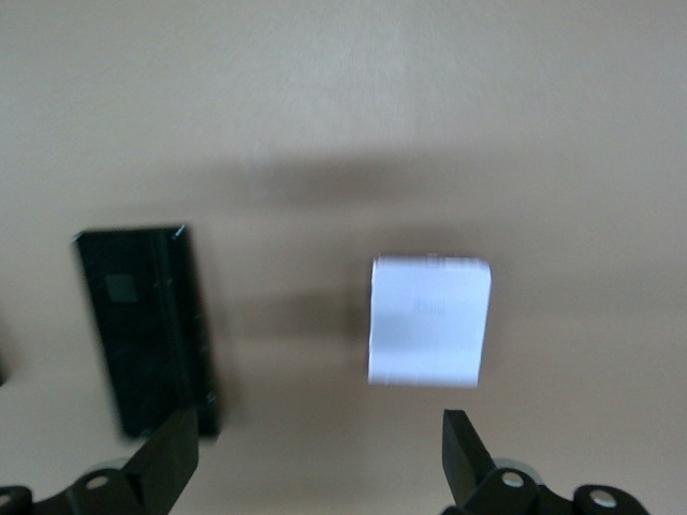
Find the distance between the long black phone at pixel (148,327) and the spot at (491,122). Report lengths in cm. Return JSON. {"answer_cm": 25.4}
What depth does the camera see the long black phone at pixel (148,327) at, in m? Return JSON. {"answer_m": 0.278}
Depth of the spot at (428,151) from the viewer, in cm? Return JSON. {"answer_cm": 25.0}
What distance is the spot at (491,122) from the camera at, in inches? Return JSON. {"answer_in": 9.7}
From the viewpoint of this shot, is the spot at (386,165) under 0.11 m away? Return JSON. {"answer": false}
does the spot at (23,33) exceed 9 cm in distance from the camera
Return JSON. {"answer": true}
